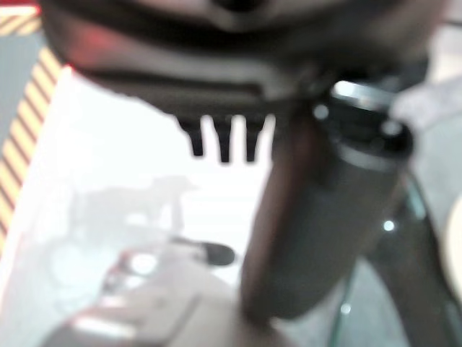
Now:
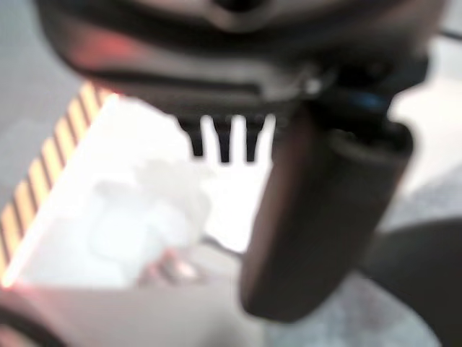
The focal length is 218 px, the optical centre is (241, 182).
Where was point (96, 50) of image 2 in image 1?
on the gripper
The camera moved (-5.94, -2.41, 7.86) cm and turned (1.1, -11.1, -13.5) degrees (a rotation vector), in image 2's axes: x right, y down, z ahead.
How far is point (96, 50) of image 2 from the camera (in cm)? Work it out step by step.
Match in image 1: it moves with the camera, so can't triangulate
Depth ≈ 4.5 cm
